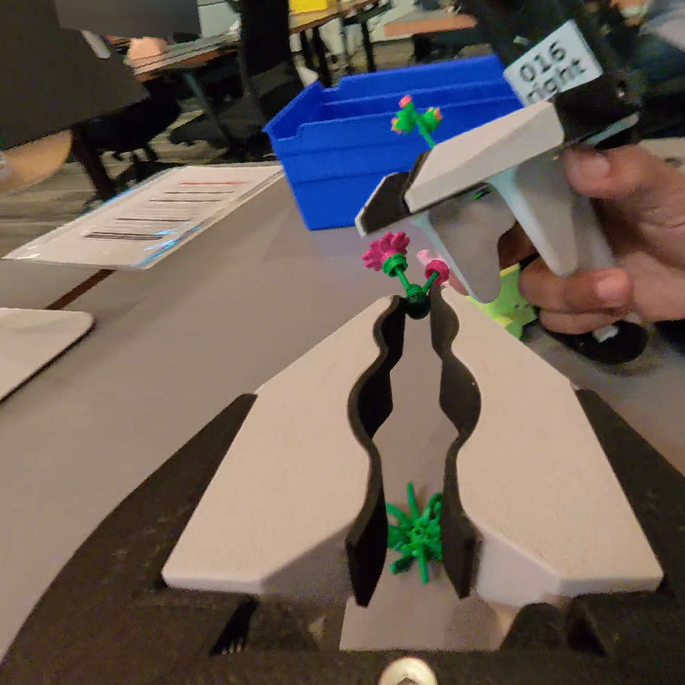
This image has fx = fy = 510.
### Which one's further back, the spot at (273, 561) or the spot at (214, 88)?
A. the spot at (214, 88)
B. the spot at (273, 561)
A.

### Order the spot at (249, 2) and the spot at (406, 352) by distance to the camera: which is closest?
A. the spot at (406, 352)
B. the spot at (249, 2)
A.

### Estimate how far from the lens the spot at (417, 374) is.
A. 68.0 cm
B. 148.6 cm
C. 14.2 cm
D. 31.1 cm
D.

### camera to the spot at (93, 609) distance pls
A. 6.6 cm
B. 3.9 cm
A.

